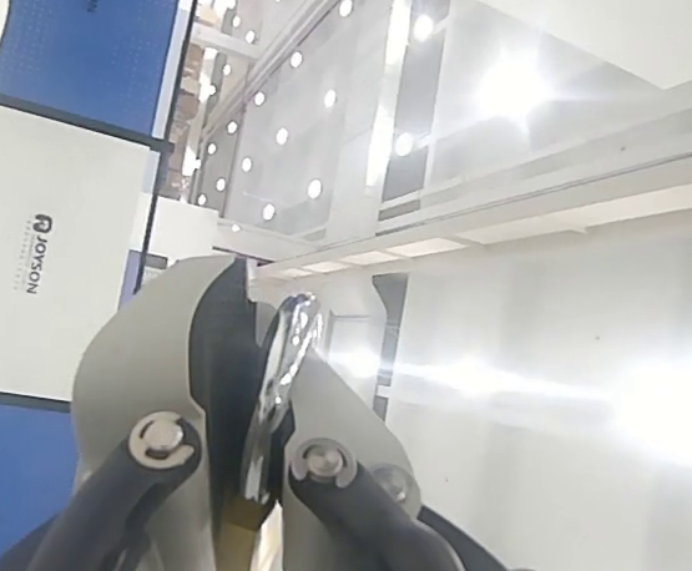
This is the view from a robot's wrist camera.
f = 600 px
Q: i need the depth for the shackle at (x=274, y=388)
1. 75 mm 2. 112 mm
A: 2
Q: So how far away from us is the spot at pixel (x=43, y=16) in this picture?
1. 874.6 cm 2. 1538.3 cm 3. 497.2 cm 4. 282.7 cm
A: 4
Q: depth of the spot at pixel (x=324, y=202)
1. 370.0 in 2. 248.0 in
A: 2
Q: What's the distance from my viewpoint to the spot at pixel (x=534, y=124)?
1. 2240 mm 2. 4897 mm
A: 2
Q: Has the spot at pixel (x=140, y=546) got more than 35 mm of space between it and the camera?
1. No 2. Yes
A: 2
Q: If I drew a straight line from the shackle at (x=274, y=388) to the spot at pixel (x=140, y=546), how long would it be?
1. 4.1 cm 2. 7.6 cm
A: 1
